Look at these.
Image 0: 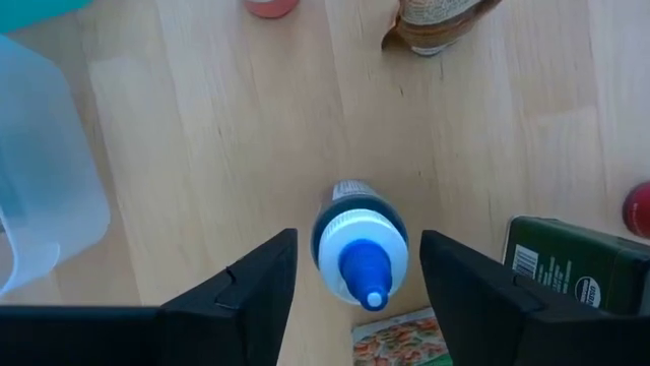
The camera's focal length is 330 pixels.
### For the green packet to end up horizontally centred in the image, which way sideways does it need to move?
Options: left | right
left

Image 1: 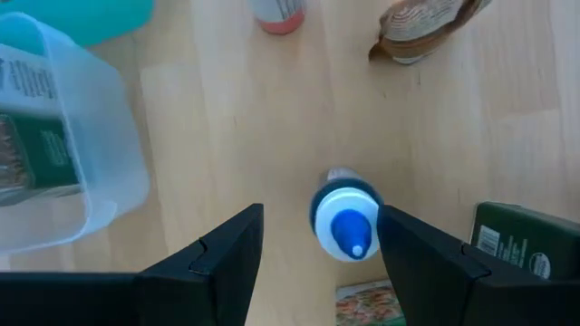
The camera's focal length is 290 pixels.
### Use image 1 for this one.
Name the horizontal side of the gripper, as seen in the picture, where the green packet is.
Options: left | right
left

